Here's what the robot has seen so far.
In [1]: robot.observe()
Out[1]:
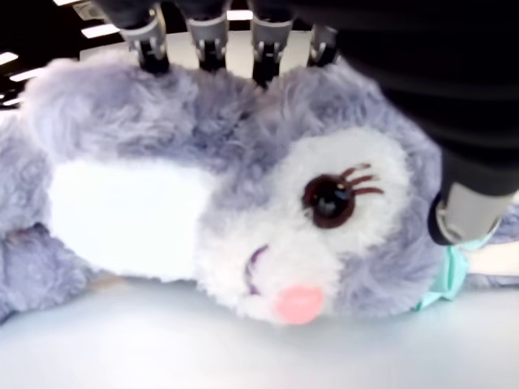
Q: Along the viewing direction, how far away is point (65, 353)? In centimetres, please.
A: 11.2 centimeters.
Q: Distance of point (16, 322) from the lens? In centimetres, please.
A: 12.6 centimeters.
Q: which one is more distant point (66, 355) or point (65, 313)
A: Point (65, 313).
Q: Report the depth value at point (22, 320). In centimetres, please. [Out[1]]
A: 12.8 centimeters.
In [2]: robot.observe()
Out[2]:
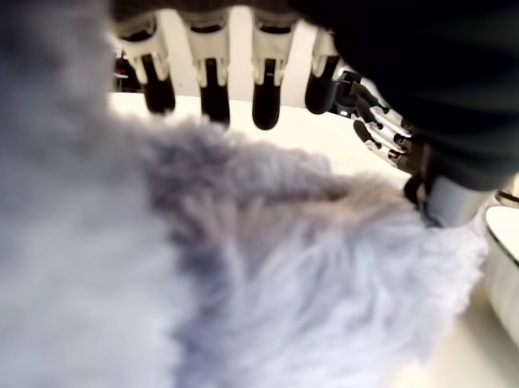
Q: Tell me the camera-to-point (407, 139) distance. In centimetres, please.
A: 27.5 centimeters.
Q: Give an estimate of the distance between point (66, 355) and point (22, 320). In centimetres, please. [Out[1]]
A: 4.4 centimeters.
